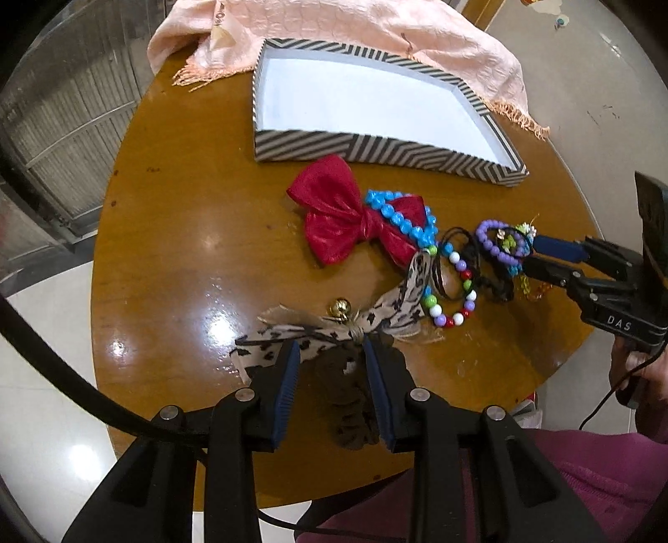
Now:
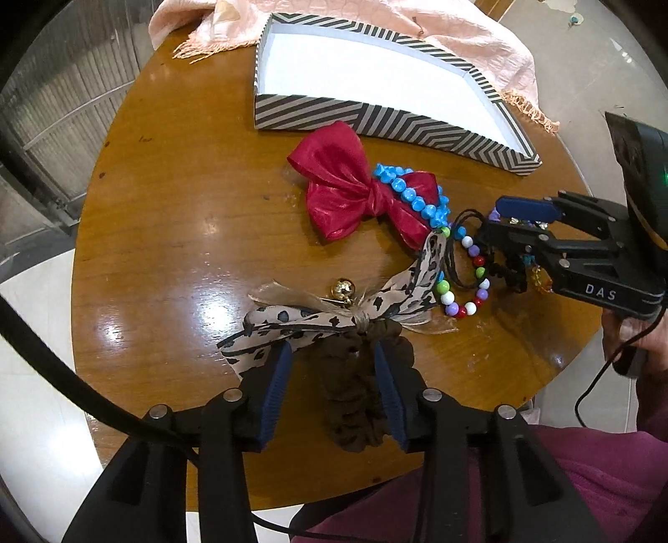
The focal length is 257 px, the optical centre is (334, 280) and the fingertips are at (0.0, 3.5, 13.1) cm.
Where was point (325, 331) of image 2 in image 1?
[326, 343]
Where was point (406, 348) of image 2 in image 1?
[397, 356]
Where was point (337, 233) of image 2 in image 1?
[333, 259]
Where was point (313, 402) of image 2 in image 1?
[316, 408]
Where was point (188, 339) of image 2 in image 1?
[203, 355]
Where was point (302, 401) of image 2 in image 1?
[306, 406]
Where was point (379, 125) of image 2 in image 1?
[369, 153]
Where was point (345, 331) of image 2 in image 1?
[343, 343]
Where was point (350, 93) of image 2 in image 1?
[342, 121]
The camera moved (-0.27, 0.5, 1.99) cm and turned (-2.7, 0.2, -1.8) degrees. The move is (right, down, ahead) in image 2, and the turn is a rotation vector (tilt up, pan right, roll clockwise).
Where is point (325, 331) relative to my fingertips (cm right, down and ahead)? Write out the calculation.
Match in image 1: (326, 343)
Lens distortion: small
Without the rotation = (326, 343) rotated by (2.7, -0.2, 1.8) degrees = (323, 330)
Shift in x = 323 - 325 = -2 px, too small to triangulate
Depth by eye: about 12.5 cm
Right of the camera = (x - centre x) * depth / focal length = (325 - 334) * 12.5 / 257 = -0.4 cm
Down from the camera = (y - centre y) * depth / focal length = (331 - 280) * 12.5 / 257 = 2.5 cm
From the fingertips = (right, down, depth) - fingertips = (-0.4, 2.5, 12.5) - (0.0, 3.5, 13.1) = (-0.4, -1.0, -0.6) cm
If I closed now, would that point be between the fingertips? maybe
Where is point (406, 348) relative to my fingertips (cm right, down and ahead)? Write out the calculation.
Match in image 1: (397, 356)
Lens distortion: small
Without the rotation = (397, 356) rotated by (2.7, -0.2, 1.8) degrees = (393, 345)
Shift in x = 393 - 406 = -13 px
Pixels from centre = 393 - 334 = 59 px
Depth = (focal length * move right - pixels from centre * move ahead) / shift = (257 * (-0.27) - 59 * 1.99) / (-13) = (-69.39 - 117.41) / (-13) = -186.8 / (-13) = 14.4 cm
Right of the camera: about 4.2 cm
Down from the camera: about 4.0 cm
From the fingertips = (right, down, depth) - fingertips = (4.2, 4.0, 14.4) - (0.0, 3.5, 13.1) = (4.2, 0.5, 1.3) cm
If I closed now, would that point be between the fingertips? maybe
